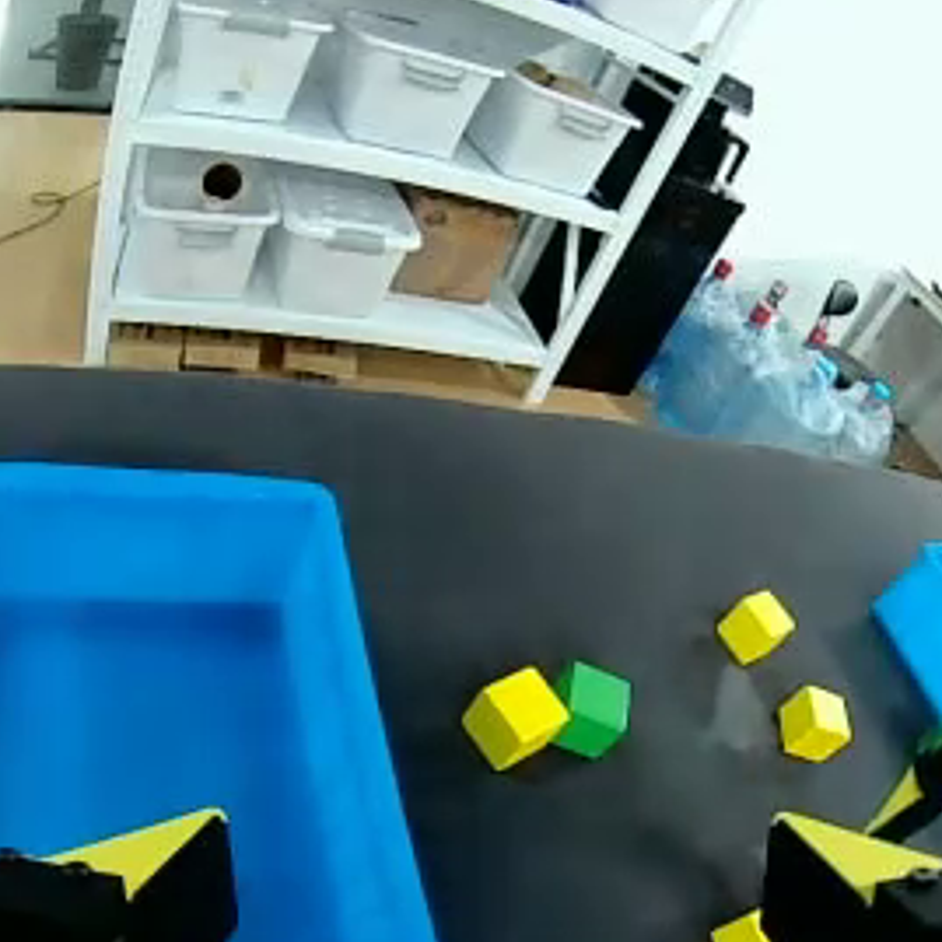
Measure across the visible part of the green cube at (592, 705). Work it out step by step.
Actual span ≈ 4.3 cm
Opposite edges: (590, 758), (595, 667)
Span in pixels = √((595 − 590)² + (758 − 667)²) = 91 px
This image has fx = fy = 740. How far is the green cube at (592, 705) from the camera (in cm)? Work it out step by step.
Depth = focal length × actual span ÷ span in pixels = 740 × 4.3 ÷ 91 = 35.0 cm
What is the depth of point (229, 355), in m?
1.506
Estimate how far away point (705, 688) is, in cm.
40.9
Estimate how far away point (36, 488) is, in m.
0.236
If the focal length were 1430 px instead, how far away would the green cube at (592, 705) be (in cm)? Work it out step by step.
Depth = focal length × actual span ÷ span in pixels = 1430 × 4.3 ÷ 91 = 67.6 cm
